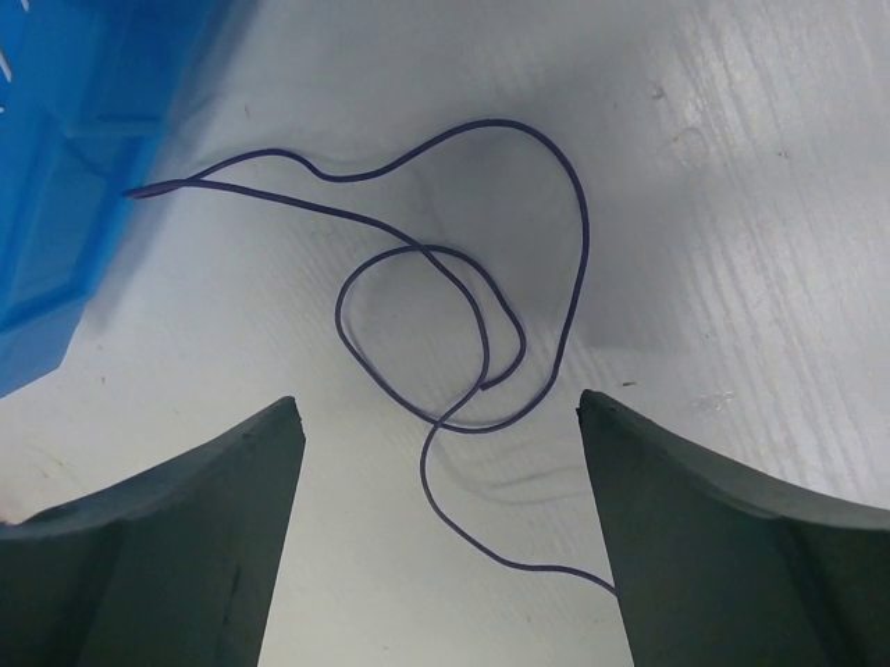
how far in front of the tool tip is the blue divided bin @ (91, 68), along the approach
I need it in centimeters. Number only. 3.6
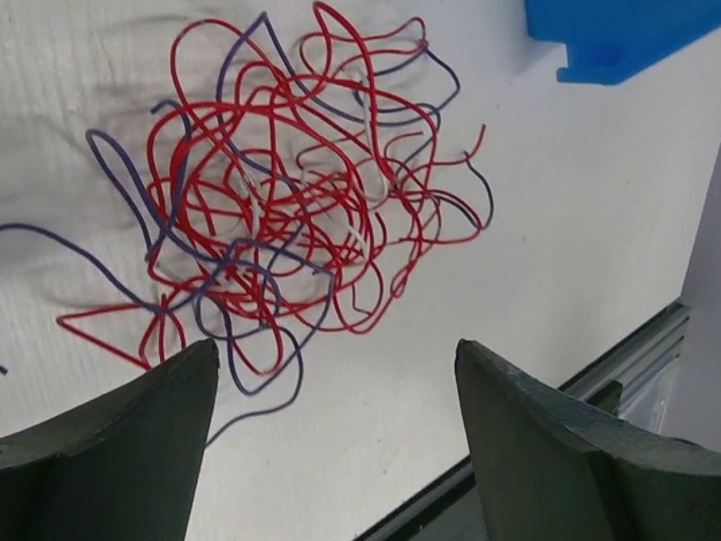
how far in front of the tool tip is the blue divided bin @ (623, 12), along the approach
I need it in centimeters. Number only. 17.8
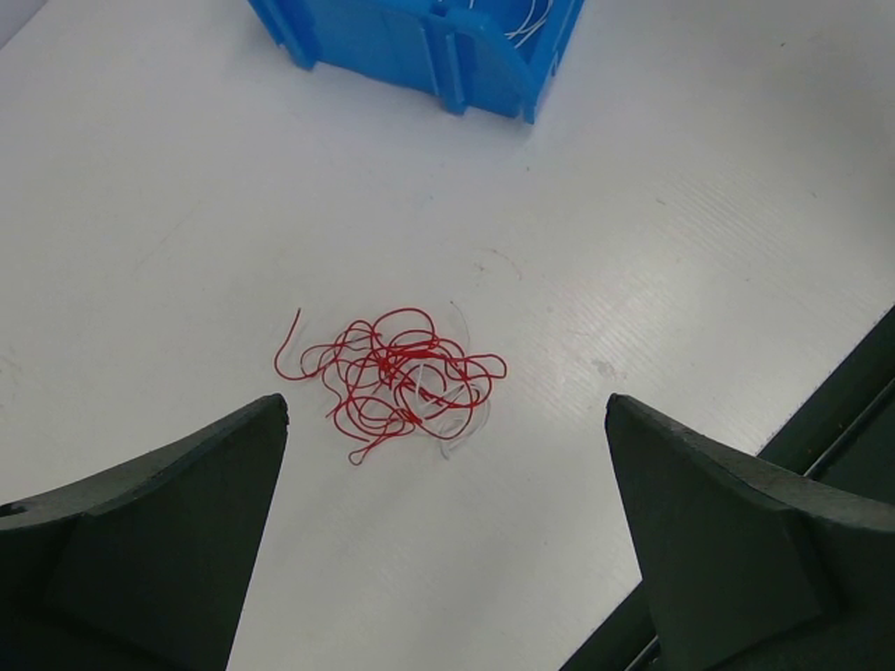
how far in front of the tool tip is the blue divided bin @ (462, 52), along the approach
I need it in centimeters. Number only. 28.6
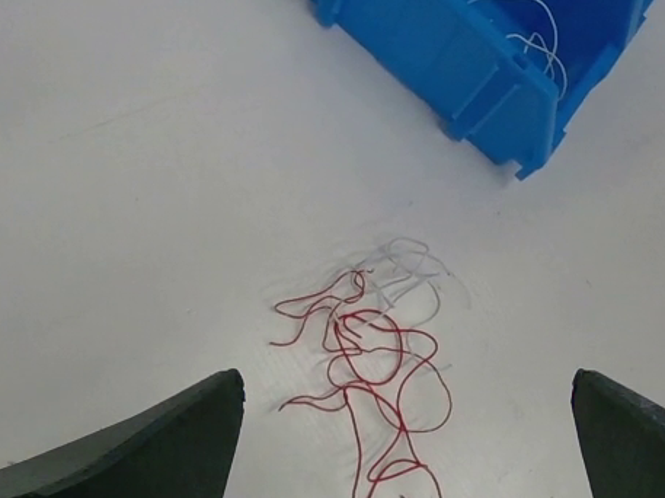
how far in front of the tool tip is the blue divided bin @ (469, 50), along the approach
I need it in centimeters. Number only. 30.5
